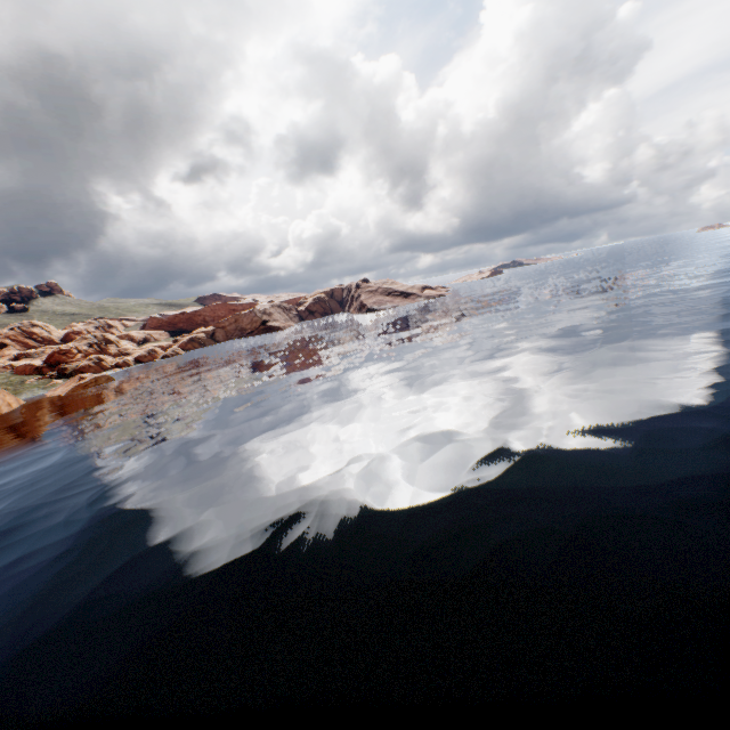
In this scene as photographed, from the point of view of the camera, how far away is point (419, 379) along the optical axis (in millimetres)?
30609

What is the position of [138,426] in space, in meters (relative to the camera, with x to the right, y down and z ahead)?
(-20.68, 5.57, 33.34)

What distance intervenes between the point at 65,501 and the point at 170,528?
9.62 m

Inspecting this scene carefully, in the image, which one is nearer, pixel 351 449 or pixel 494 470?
pixel 494 470

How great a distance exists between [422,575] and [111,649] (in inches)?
357

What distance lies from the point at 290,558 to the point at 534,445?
37.6ft

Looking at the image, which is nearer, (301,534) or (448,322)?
(301,534)

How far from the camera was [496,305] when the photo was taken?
68.9m

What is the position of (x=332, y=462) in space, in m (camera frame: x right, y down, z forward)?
(-1.67, 5.02, 18.80)

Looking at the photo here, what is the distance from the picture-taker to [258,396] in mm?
35625

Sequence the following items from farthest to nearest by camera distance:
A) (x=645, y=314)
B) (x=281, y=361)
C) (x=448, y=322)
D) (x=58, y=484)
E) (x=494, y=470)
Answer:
(x=448, y=322)
(x=281, y=361)
(x=645, y=314)
(x=58, y=484)
(x=494, y=470)

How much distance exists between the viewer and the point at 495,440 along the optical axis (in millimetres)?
17672

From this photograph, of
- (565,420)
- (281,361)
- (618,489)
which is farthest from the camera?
(281,361)

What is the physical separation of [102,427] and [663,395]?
146ft

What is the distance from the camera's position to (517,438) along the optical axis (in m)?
17.5

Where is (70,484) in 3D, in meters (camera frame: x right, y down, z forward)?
(-18.44, 7.45, 22.83)

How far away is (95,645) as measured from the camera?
10562 millimetres

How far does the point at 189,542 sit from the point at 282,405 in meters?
16.8

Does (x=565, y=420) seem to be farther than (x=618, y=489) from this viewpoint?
Yes

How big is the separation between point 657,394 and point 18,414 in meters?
73.1

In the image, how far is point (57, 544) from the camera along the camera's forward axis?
1619cm

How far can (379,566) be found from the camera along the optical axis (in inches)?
448

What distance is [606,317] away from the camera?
3991cm
